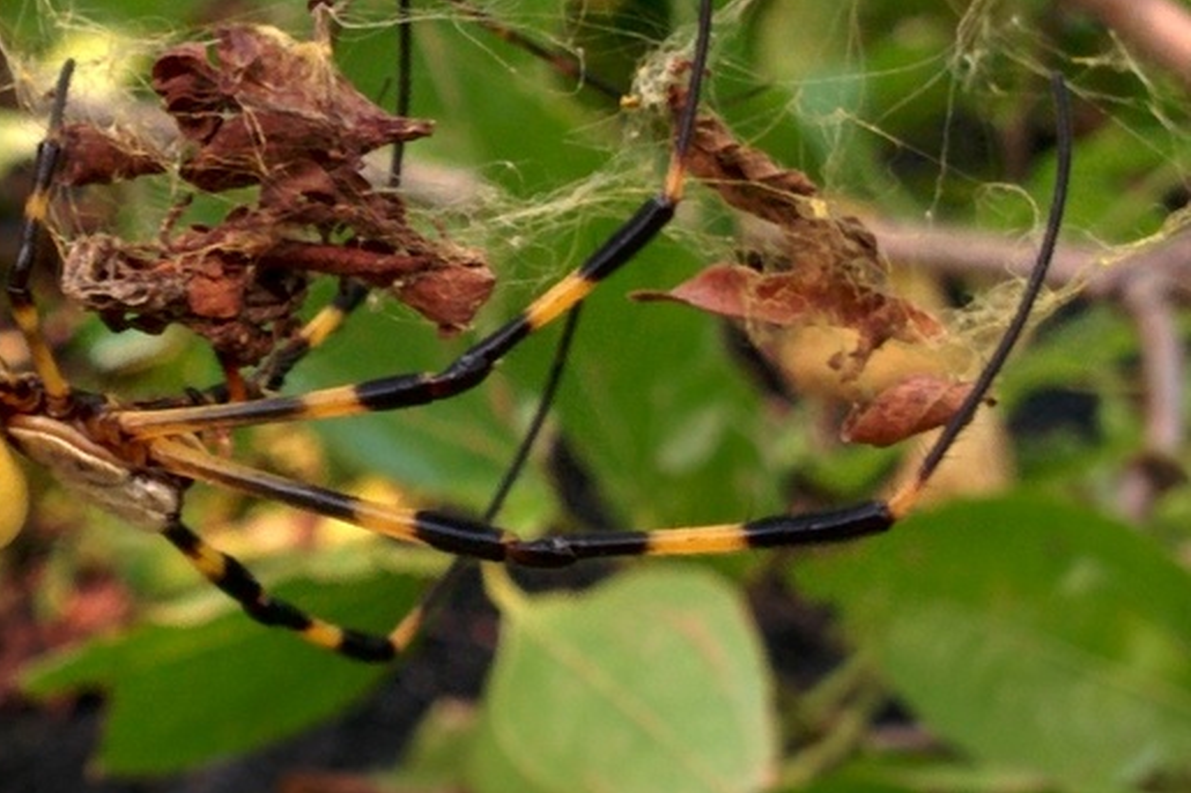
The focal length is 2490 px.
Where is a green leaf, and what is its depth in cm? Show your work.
Position in the image: (223, 678)
Opposite edges: (38, 697), (412, 604)
Apparent size = √((412 − 38)² + (697 − 604)²) = 385 px
Physical size ≈ 2.3 cm
Depth = focal length × physical size ÷ apparent size = 2490 × 2.3 ÷ 385 = 14.9 cm
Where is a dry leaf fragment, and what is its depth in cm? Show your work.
Position in the image: (290, 216)
Opposite edges: (68, 174), (484, 262)
Apparent size = √((484 − 68)² + (262 − 174)²) = 425 px
Physical size ≈ 1.7 cm
Depth = focal length × physical size ÷ apparent size = 2490 × 1.7 ÷ 425 = 10.0 cm
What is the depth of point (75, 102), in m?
0.11
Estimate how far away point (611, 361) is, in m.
0.15
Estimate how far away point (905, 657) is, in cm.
16.0
